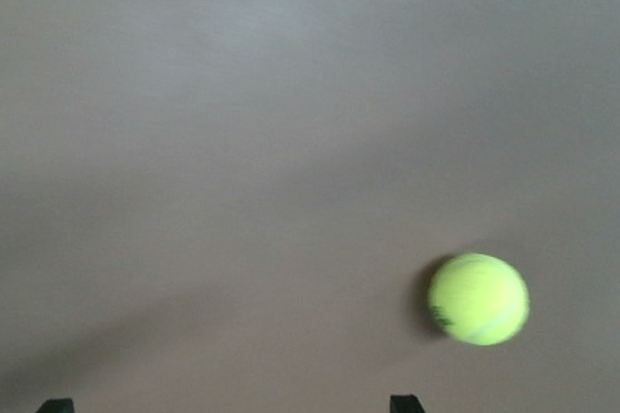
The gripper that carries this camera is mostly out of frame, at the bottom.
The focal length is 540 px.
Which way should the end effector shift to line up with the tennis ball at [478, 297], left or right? Right, no doubt.
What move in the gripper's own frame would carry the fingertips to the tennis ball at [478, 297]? Move the gripper 164 mm right, 28 mm down and 215 mm forward.
